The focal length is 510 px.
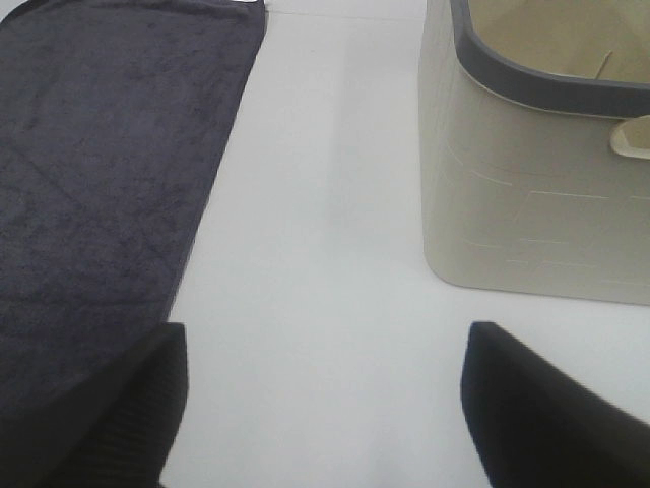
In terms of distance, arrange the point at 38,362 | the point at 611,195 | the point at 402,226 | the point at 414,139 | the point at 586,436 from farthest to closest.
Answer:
the point at 414,139 → the point at 402,226 → the point at 38,362 → the point at 611,195 → the point at 586,436

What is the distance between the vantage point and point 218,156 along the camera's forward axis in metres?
0.504

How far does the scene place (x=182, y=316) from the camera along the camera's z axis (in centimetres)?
39.0

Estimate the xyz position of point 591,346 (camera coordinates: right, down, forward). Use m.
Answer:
(0.199, 0.089, 0.383)

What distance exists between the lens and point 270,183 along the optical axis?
1.586 ft

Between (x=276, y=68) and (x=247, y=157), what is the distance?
156 mm

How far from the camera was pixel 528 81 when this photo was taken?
9.94 inches

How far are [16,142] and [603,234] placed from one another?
525 millimetres

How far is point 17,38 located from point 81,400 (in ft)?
2.269

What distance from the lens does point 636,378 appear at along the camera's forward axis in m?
0.367

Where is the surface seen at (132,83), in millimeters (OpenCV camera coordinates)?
(-216, -160, 575)

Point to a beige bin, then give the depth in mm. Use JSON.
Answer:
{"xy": [529, 192], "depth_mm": 312}

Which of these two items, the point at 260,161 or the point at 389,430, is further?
the point at 260,161

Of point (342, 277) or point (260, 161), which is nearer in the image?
point (342, 277)

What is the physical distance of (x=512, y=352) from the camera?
3.99 inches

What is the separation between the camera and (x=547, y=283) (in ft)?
1.282

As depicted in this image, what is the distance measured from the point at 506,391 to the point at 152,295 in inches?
13.72

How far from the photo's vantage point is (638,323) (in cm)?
39.6
